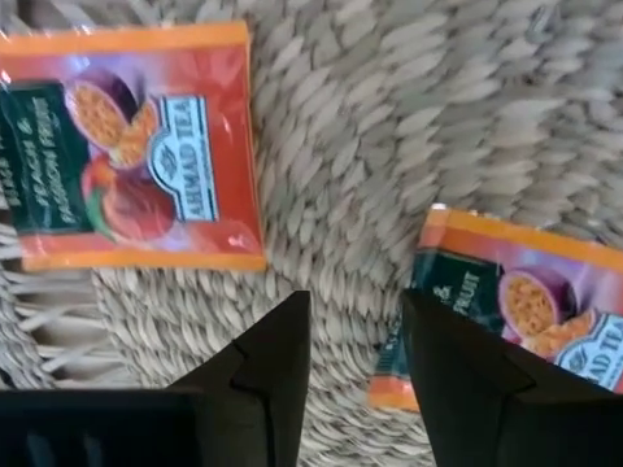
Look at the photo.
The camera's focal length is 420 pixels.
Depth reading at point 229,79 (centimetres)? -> 10.7
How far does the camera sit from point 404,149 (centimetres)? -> 10.9
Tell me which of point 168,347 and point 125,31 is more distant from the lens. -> point 168,347
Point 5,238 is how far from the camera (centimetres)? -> 14.0
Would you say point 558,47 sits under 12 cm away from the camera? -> yep
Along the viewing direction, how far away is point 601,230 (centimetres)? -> 10.9
